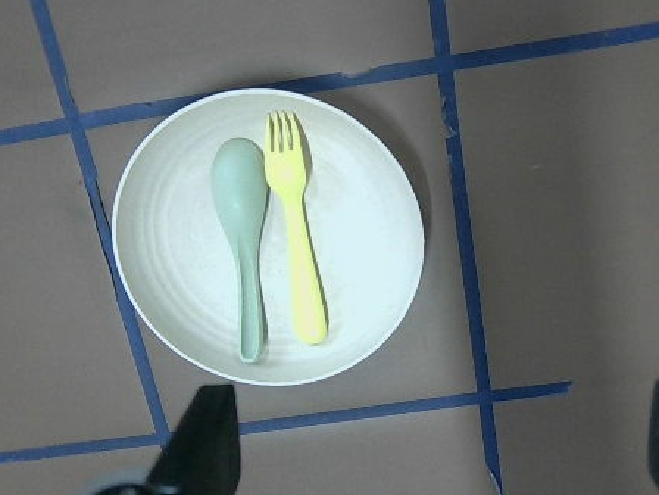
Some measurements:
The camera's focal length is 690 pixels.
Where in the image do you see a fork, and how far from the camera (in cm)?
(296,236), 45.5 centimetres

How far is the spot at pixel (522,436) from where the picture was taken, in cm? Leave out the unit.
50.1

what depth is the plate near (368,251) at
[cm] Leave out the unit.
46.6

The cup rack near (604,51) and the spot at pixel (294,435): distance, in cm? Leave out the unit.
no cup rack in this image

